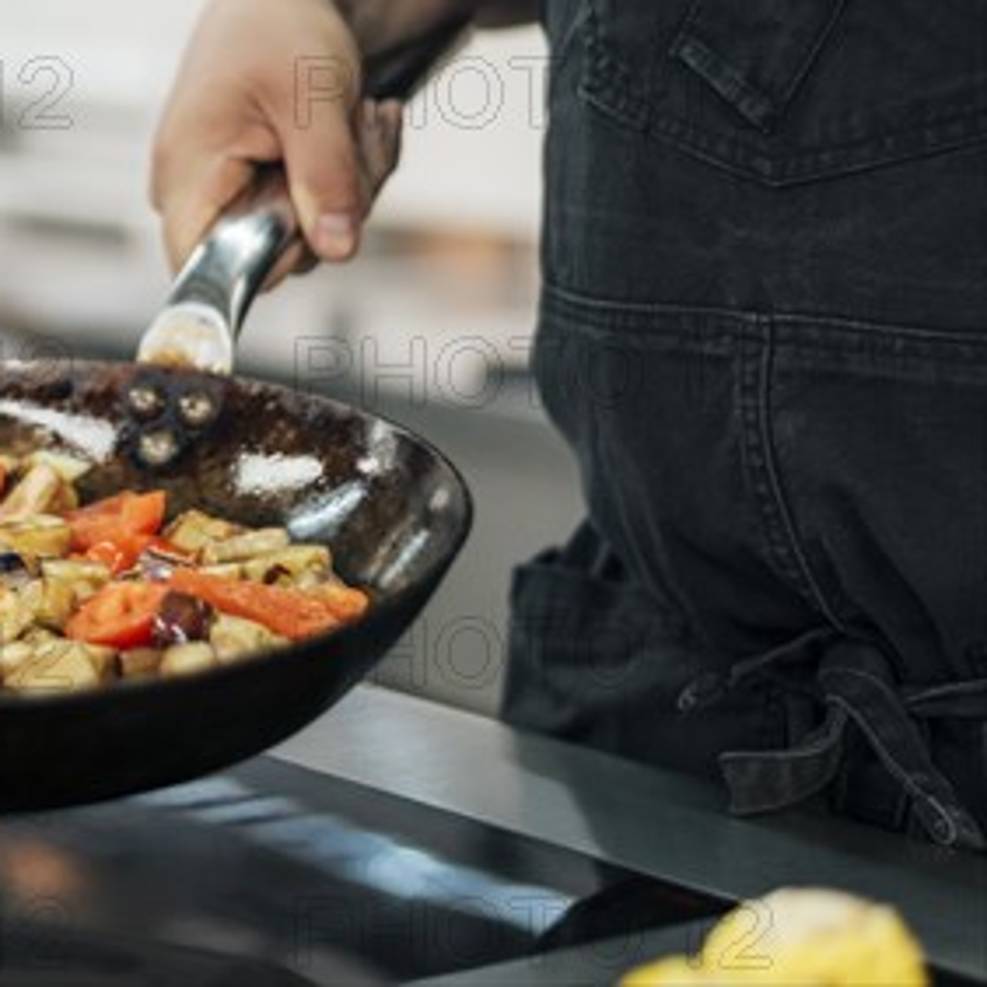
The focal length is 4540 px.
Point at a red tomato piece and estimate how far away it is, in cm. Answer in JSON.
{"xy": [271, 603], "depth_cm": 125.5}
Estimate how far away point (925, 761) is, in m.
1.343
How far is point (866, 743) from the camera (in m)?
1.375
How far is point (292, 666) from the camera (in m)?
1.158
